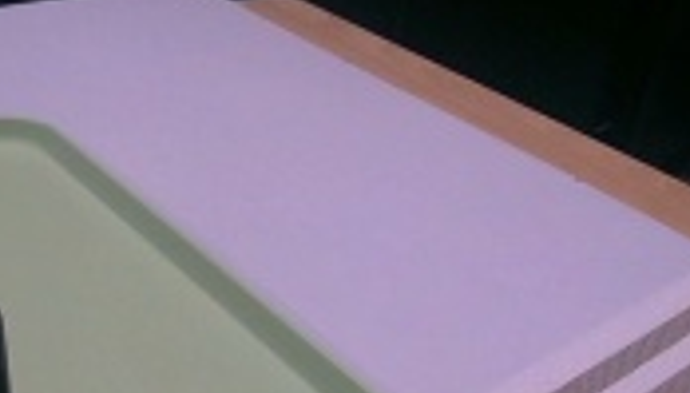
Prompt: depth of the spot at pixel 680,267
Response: Roughly 43.9 cm.

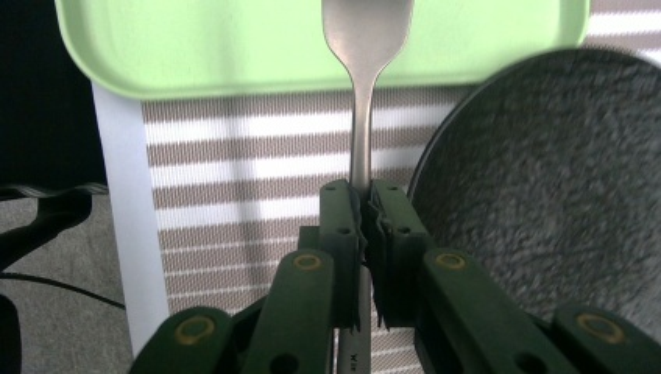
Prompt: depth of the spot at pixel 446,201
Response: Roughly 18.5 cm.

